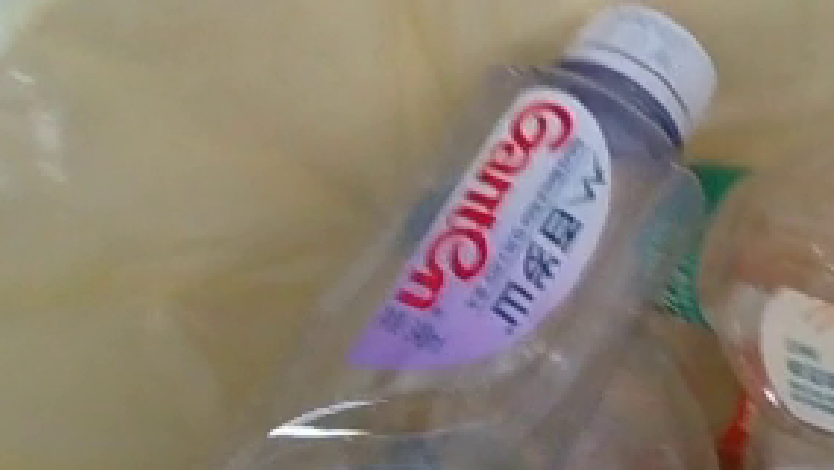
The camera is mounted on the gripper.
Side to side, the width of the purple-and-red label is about 1.1 inches.
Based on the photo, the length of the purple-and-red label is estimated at 2.2 inches.
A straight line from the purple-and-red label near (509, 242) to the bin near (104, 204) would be 2.8 inches long.
